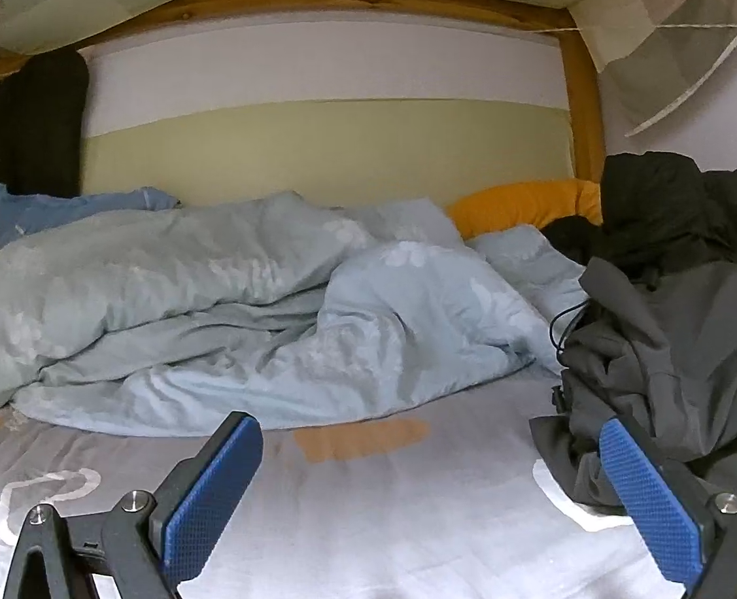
<question>Nearer to camera: the surface at (424,465), or the surface at (295,433)?</question>
<answer>It looks like the surface at (424,465) is nearer.</answer>
<question>If I'm looking through this camera, how far away is the surface at (468,592)?</question>
<answer>6.5 inches.</answer>
<question>Find the distance between the surface at (295,433) and the surface at (564,40).</question>
<answer>Around 51.8 inches.</answer>
<question>What's the camera depth reading for the surface at (558,371)?</question>
<answer>Roughly 17.2 inches.</answer>
